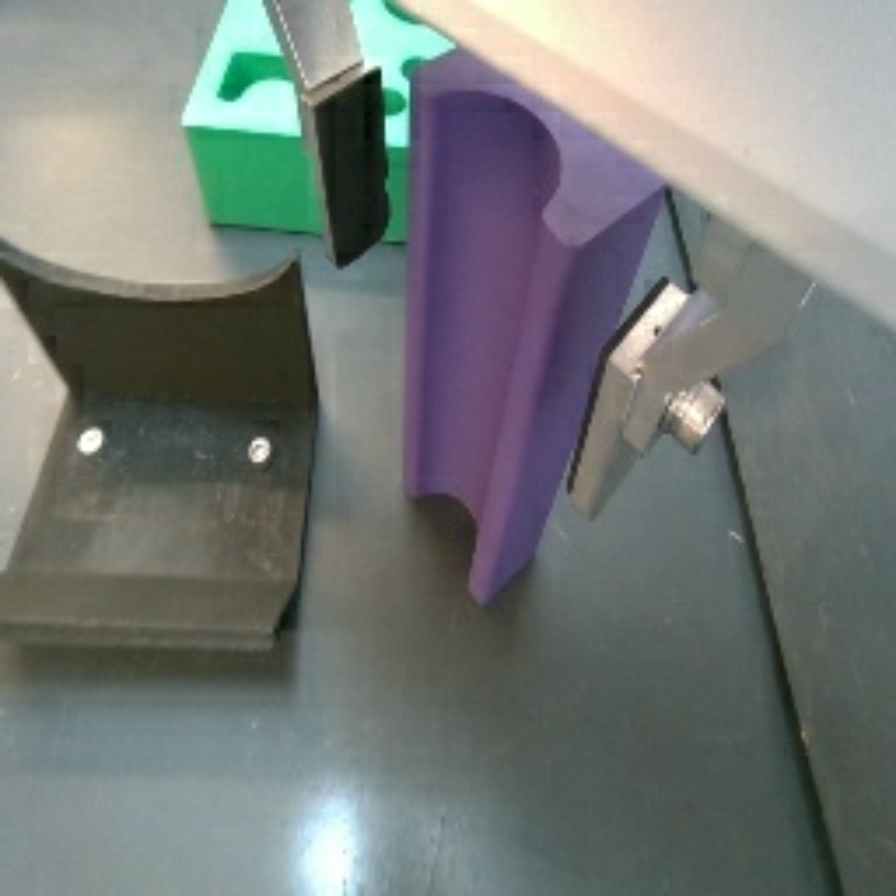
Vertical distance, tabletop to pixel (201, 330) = 4 centimetres
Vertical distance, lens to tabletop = 22 centimetres
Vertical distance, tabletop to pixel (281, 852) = 0 centimetres
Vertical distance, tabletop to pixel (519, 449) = 9 centimetres
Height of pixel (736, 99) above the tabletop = 19 centimetres
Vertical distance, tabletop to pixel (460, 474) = 2 centimetres
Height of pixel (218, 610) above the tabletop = 3 centimetres
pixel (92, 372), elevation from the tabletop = 2 centimetres
